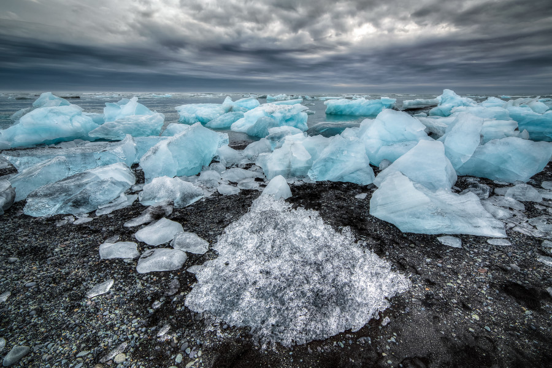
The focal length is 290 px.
From where this photo was taken, how far away is the iceberg with blue tint seen at (431,209)? Use meters. Roughly is fine.
Answer: 2.2
The spot at pixel (262,285) — depth? Use meters. Roughly is fine.
Answer: 1.7
What distance separates the spot at pixel (289,285) from the camera? Use meters. Roughly is fine.
Answer: 1.7
How far is the spot at pixel (438,283) from me, looking through this camera? Use meters. Roughly is fine.
Answer: 1.8
Report the depth value at the spot at pixel (113,197). Use meters. Roughly is fine.
Answer: 2.8
The spot at pixel (289,285) from the iceberg with blue tint seen at (431,209), distance? Use meters. Roughly is fine.
Answer: 1.2
